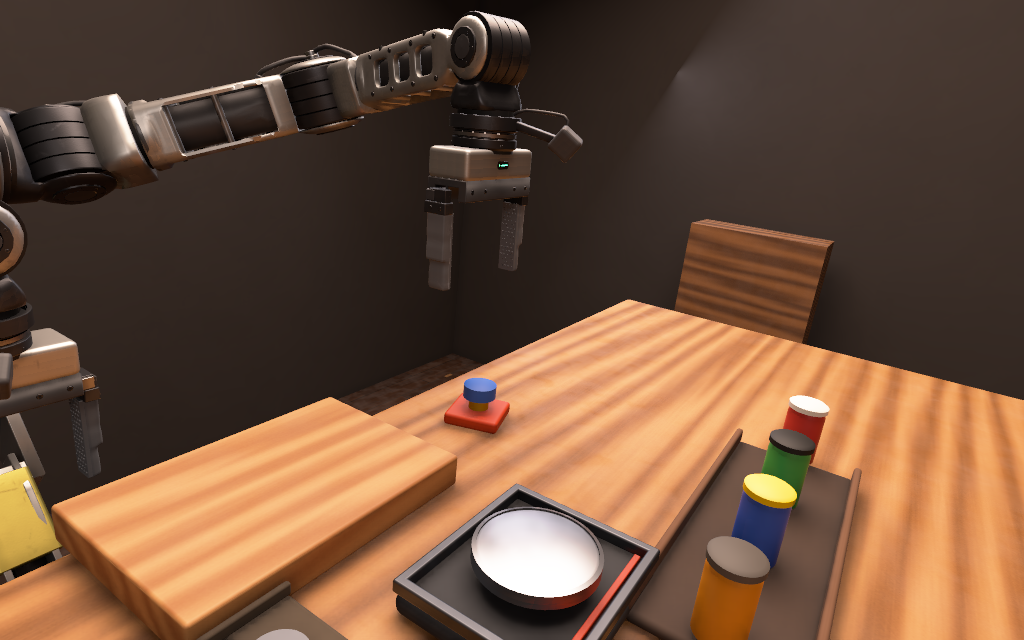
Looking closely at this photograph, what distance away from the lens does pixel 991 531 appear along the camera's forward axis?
1.868 feet

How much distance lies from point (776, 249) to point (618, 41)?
38.30 inches

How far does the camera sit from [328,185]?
2.066 metres

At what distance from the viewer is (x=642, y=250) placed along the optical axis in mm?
2307

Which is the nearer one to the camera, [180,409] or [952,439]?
[952,439]

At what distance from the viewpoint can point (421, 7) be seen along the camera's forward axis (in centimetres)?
221.2

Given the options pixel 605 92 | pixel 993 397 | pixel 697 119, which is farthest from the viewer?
pixel 605 92

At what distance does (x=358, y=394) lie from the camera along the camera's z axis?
2424 mm

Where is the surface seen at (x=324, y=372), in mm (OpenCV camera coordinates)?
(-704, 197, 2272)

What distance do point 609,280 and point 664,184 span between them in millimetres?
427

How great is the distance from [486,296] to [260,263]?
1085 millimetres

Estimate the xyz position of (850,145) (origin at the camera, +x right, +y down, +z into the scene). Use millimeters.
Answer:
(1045, -539, 1867)

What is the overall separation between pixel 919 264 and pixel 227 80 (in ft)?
6.866

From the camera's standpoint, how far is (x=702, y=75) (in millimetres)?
2060

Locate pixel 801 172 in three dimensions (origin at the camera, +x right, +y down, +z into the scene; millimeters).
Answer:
(936, -477, 1956)

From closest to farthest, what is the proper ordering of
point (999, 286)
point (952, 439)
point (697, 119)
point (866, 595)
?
point (866, 595), point (952, 439), point (999, 286), point (697, 119)

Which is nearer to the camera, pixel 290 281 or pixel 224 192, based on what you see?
pixel 224 192

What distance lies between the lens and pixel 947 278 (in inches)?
70.93

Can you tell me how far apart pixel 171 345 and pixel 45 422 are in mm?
347

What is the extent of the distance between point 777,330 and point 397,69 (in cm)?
156.7

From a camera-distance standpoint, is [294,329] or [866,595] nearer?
[866,595]

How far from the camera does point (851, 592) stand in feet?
1.540

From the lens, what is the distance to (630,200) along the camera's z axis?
2.292 m
